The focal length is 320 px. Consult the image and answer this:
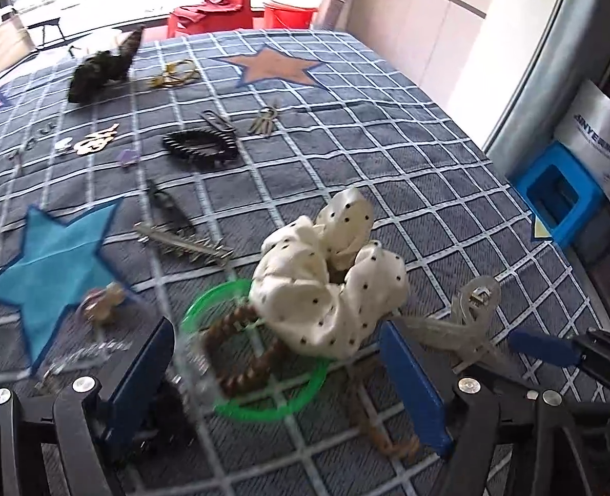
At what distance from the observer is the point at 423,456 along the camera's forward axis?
0.14m

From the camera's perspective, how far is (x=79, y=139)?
0.23 metres

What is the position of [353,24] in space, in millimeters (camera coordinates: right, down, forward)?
(360, -1459, 1703)

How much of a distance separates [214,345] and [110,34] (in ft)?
6.21

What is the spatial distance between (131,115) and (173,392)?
0.26 metres

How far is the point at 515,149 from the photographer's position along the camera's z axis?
91.0 centimetres

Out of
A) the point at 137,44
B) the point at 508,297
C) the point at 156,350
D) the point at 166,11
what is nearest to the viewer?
the point at 156,350

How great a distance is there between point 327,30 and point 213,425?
210.8cm

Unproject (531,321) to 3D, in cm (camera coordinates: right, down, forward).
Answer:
(19.1, 6.2, 21.0)

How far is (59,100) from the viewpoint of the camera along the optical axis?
265mm

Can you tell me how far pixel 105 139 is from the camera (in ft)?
0.77

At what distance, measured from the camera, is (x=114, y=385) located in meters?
0.06

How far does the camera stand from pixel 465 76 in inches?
41.96

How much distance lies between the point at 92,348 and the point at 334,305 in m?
0.14

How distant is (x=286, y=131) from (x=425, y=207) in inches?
5.56

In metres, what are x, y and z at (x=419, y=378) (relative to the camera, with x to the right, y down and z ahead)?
(0.032, 0.035, 0.078)

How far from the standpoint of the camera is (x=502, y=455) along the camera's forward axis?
14.7cm

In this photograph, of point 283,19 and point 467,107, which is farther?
point 283,19

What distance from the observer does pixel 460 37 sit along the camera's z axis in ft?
3.62

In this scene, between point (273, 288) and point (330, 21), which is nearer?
point (273, 288)

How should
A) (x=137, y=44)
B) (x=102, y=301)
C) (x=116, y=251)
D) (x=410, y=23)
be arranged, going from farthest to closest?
(x=410, y=23)
(x=137, y=44)
(x=116, y=251)
(x=102, y=301)

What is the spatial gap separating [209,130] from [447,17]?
151.9 cm

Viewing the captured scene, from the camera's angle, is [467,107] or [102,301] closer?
[102,301]
